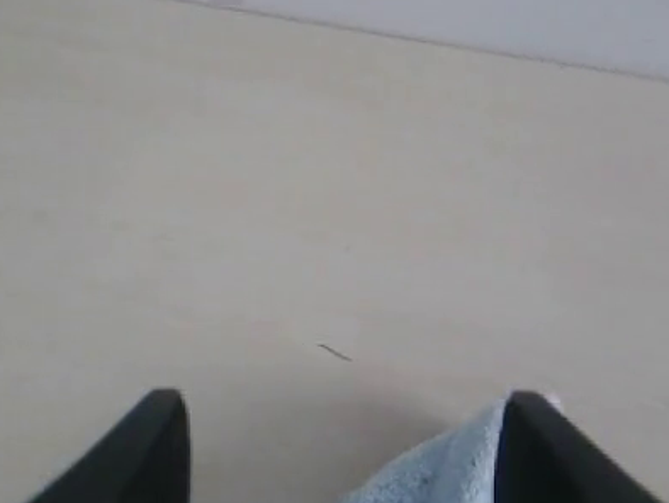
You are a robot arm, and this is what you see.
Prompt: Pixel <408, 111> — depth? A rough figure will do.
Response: 51 cm.

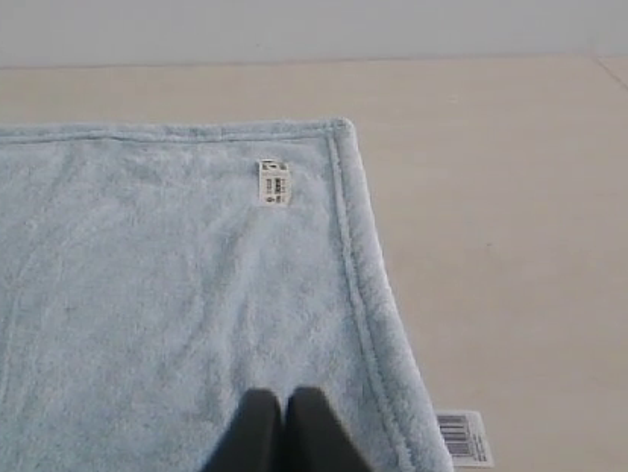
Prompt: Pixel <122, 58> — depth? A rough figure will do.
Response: 65 cm.

